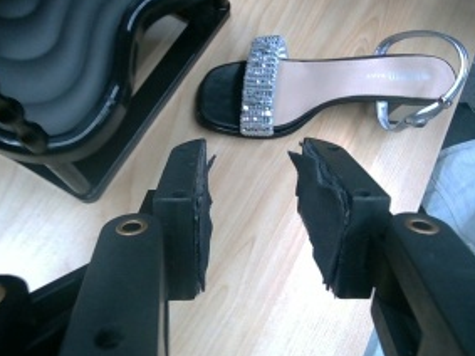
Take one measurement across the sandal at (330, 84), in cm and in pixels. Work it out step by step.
Physical span ~ 24.6 cm
Edges: (199, 89), (464, 79)
Span in pixels = sqrt((464 - 199)**2 + (89 - 79)**2) = 265 px
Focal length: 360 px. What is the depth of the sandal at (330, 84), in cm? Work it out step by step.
Depth = focal length * physical span / span in pixels = 360 * 24.6 / 265 = 33.4 cm
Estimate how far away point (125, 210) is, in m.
0.330
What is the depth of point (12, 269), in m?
0.309
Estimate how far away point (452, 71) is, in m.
0.334
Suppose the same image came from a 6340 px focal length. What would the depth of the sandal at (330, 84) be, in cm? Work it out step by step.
Depth = focal length * physical span / span in pixels = 6340 * 24.6 / 265 = 588.5 cm
